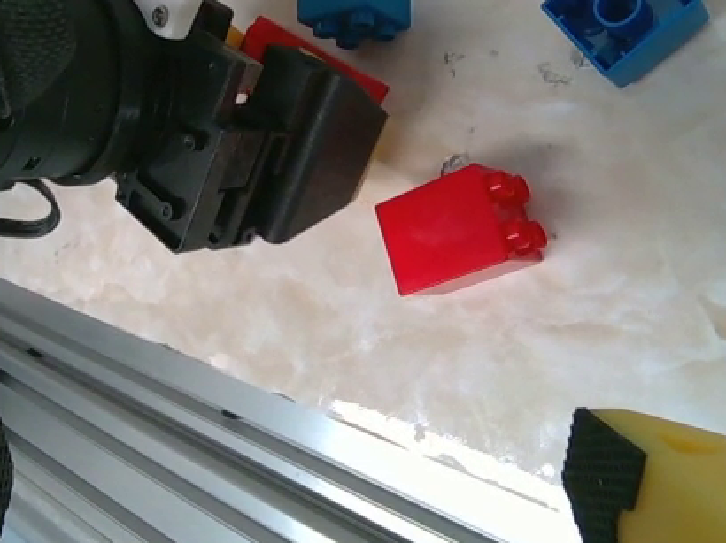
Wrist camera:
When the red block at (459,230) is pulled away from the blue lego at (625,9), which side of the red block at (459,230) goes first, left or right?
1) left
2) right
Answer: 1) left
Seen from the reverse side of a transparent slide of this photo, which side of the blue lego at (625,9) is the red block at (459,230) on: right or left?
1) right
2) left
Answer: 1) right
